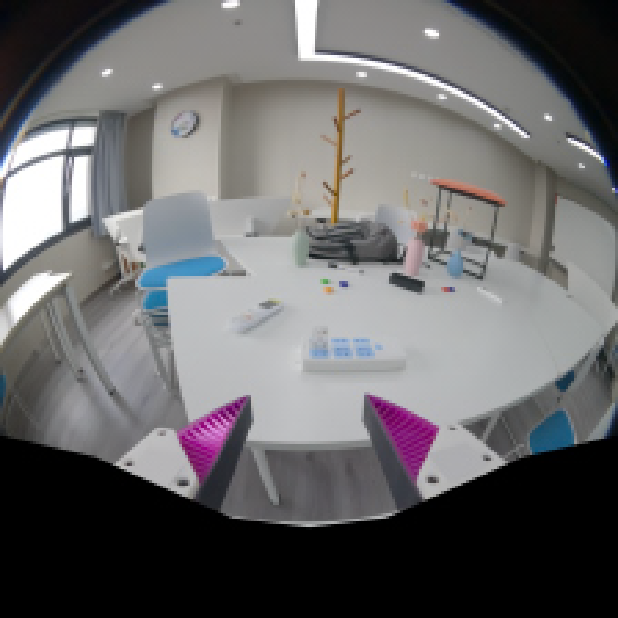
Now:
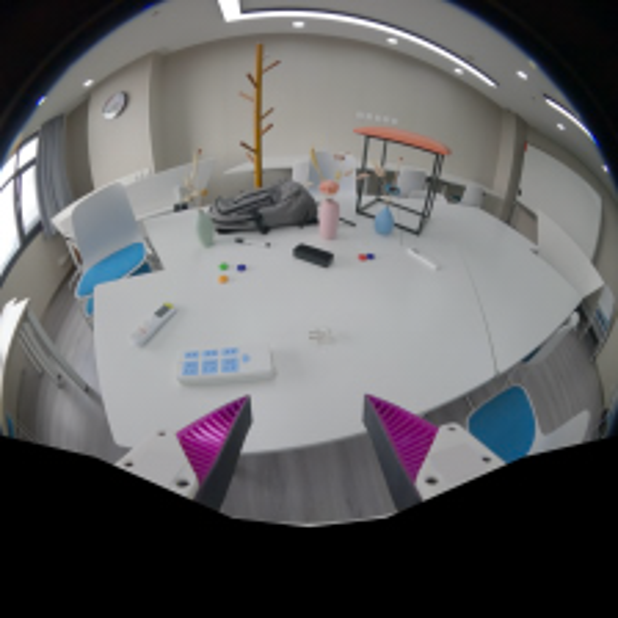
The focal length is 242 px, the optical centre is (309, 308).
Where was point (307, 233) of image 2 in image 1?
[392, 268]
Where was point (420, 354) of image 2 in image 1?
[508, 359]
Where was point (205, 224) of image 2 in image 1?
[302, 244]
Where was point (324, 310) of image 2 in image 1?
[429, 322]
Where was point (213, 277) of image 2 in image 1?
[317, 287]
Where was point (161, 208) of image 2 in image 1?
[230, 234]
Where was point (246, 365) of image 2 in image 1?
[381, 353]
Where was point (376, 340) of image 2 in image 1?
[476, 347]
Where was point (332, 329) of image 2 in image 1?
[440, 336]
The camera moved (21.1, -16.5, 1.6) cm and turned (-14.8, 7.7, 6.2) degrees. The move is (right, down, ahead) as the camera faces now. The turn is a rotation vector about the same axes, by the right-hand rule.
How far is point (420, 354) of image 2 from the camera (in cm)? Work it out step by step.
Match in image 1: (508, 359)
Lens distortion: too large to triangulate
Estimated depth ~ 54.5 cm
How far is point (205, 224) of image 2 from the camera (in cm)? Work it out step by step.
Match in image 1: (302, 244)
Lens distortion: too large to triangulate
Estimated depth ~ 81.8 cm
